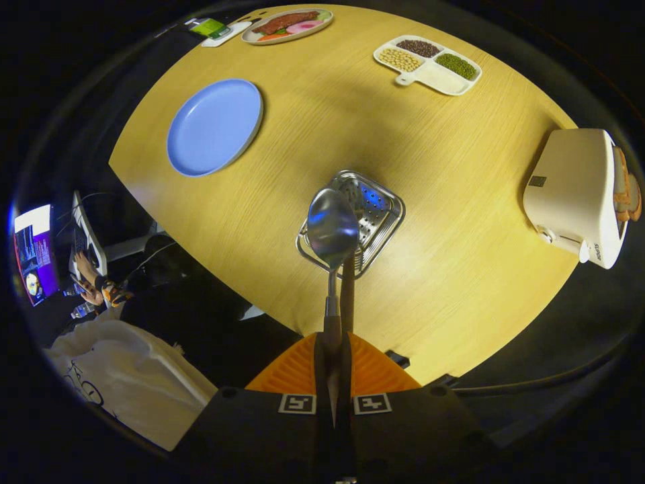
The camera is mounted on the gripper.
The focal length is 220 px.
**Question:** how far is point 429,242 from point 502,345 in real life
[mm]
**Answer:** 300 millimetres.

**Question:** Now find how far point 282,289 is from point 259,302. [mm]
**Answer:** 55 millimetres.

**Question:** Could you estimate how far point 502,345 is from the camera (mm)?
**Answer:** 268 millimetres.

